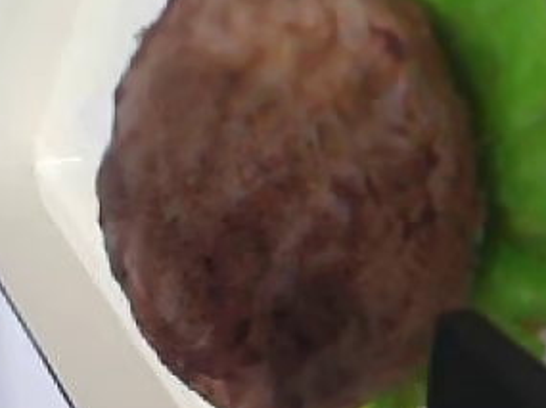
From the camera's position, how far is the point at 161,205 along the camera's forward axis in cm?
19.2

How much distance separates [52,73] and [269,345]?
0.499 feet

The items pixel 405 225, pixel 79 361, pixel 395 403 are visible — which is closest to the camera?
pixel 405 225

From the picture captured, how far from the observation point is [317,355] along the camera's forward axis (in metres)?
0.170

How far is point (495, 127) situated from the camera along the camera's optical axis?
0.160 metres

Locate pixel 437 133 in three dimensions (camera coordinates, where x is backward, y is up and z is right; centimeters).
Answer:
(-15.1, 1.1, 2.6)

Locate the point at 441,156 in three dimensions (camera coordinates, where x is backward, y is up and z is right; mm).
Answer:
(-151, 8, 27)

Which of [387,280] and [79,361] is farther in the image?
[79,361]

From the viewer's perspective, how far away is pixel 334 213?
6.47 inches

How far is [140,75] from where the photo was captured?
191 mm

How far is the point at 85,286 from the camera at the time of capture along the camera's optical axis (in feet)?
0.965

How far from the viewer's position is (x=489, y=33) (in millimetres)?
156

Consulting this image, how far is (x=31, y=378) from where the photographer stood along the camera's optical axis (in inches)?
13.19

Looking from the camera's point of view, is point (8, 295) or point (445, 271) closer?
point (445, 271)

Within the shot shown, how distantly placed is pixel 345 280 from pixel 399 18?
4.6cm

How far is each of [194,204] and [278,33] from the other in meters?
0.041

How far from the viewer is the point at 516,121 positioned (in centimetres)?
15.7

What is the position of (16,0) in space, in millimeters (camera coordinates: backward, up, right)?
(-274, 61, -77)

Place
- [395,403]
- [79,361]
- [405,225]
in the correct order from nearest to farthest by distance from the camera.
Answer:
[405,225]
[395,403]
[79,361]

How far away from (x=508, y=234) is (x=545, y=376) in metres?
0.063

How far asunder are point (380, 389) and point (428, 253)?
2.9cm

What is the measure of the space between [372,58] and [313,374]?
58mm
